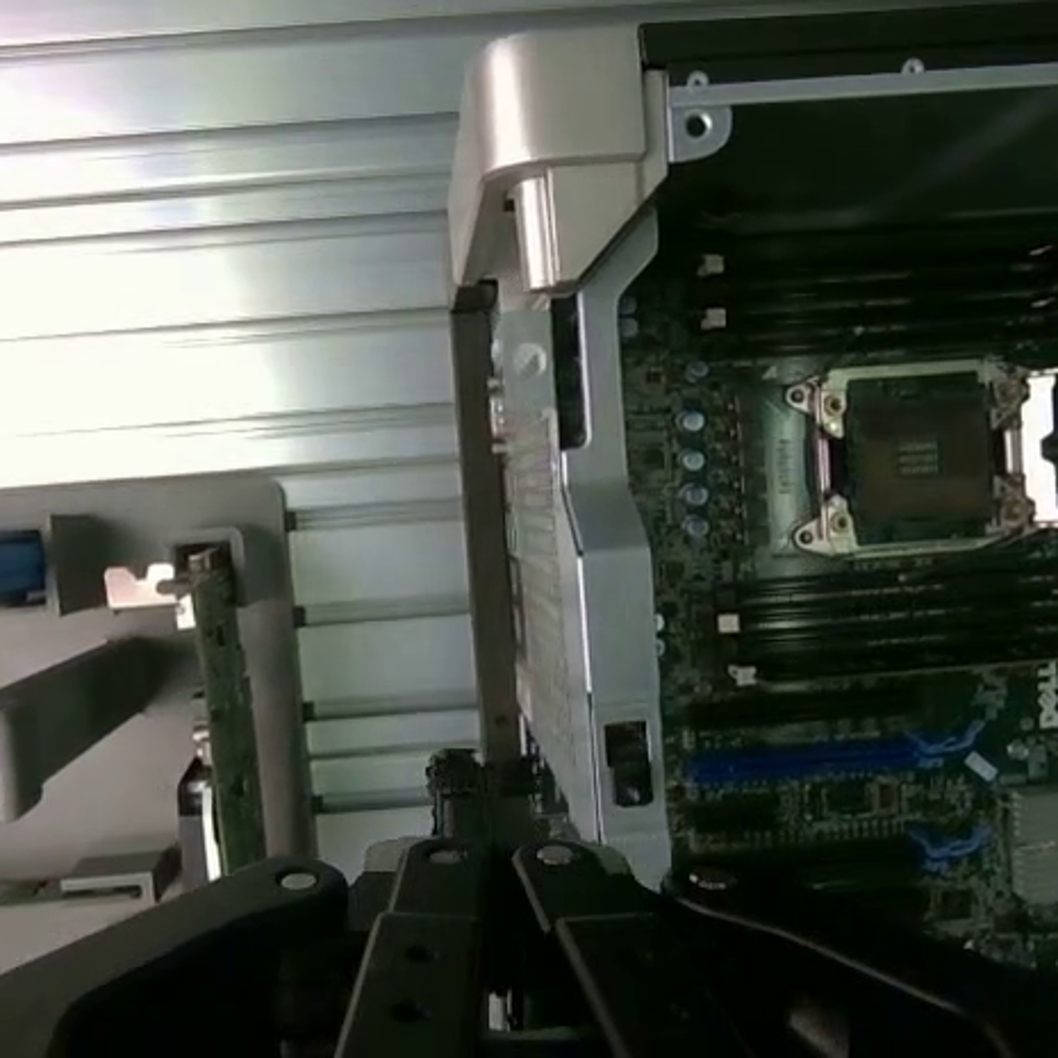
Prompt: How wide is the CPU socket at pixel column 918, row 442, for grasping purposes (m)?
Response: 0.083m.

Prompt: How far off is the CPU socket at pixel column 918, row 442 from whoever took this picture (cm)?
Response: 35.4cm.

